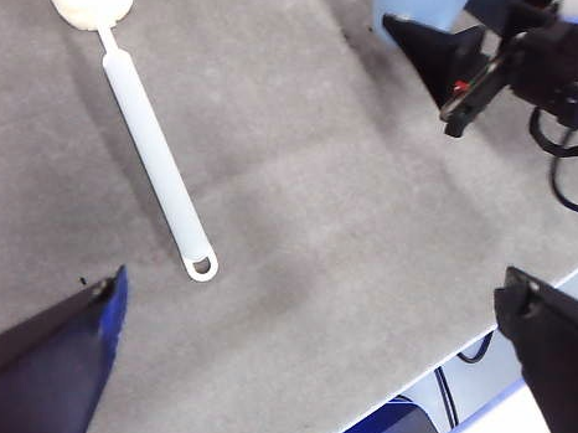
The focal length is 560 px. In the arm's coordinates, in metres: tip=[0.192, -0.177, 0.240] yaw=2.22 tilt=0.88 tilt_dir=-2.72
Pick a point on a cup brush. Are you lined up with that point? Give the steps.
Cup brush: pixel (153, 149)
Going straight down, the gripper lands at: (215, 401)
Error right in the image ≈ -0.054 m
Error up in the image ≈ 0.147 m
Image right, in the arm's axes = (cos(yaw), sin(yaw)) = (cos(2.22), sin(2.22)) = (-0.605, 0.797)
Image up, in the arm's axes = (-sin(yaw), cos(yaw)) = (-0.797, -0.605)
Move = error right × image right + error up × image up = -0.054 × (-0.605, 0.797) + 0.147 × (-0.797, -0.605) = (-0.084, -0.132) m
Goal = tip + move = (0.192, -0.177) + (-0.084, -0.132) = (0.108, -0.309) m
Length of the move = √((-0.084)² + (-0.132)²) = 0.156 m
Lined up (within 0.02 m)? 0.156 ≥ 0.02, so no
